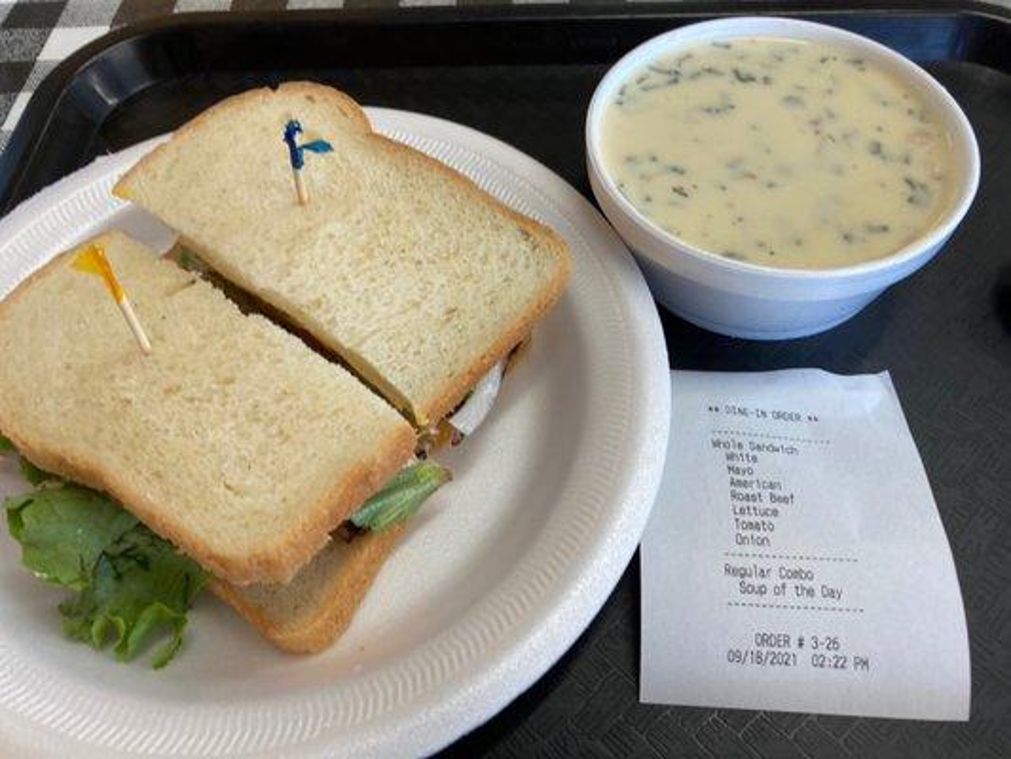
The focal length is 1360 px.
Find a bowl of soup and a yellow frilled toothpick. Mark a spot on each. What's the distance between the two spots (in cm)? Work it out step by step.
Bowl of soup: pixel (776, 169), depth ≈ 41.2 cm
Yellow frilled toothpick: pixel (112, 283), depth ≈ 35.9 cm
Gap across the image ≈ 19.0 cm
Depth gap = 41.2 − 35.9 = 5.3 cm
Total distance = √(gap across the image² + depth gap²) = √(19.0² + 5.3²) = 19.7 cm
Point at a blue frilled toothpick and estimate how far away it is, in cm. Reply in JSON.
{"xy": [300, 156], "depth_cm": 40.8}
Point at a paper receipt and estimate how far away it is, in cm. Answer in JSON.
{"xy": [797, 556], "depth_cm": 37.5}
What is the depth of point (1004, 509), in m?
0.39
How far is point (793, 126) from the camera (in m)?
0.42
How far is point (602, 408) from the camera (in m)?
0.39
